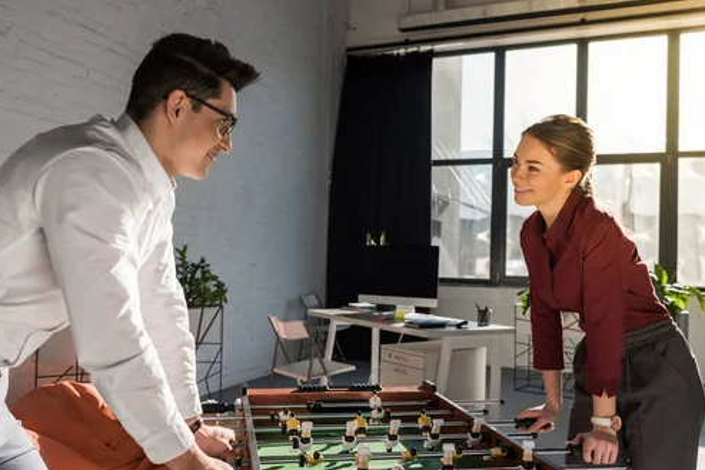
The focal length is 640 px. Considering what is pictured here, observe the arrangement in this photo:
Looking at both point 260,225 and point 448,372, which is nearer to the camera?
point 448,372

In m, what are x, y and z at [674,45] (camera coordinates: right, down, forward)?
(3.07, -1.82, 6.18)

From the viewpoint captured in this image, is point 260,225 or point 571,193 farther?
point 260,225

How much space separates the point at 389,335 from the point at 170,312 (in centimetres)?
530

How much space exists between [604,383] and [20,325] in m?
1.27

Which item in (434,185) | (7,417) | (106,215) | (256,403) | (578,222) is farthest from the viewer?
(434,185)

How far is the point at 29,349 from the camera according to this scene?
1210 millimetres

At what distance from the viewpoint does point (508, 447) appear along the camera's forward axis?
153 cm

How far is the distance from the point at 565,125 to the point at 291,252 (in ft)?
16.1

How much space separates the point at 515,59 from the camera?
6853mm

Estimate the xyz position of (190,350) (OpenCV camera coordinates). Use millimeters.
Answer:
(-416, 298, 1646)

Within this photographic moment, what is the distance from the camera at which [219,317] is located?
511 cm

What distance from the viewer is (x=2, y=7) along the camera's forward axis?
3414mm

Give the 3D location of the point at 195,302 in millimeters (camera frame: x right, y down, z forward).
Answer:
(-1051, 450, 4281)

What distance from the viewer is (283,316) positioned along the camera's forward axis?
630cm

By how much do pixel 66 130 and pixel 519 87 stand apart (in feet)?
20.4

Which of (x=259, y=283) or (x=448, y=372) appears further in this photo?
(x=259, y=283)

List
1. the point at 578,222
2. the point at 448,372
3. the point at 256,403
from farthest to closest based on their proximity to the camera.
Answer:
the point at 448,372, the point at 256,403, the point at 578,222

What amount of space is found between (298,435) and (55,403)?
159 cm

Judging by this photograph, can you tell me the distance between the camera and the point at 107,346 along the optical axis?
103cm

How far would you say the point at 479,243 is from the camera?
272 inches

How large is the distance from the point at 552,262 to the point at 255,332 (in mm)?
4359

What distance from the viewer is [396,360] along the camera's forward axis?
3980 millimetres
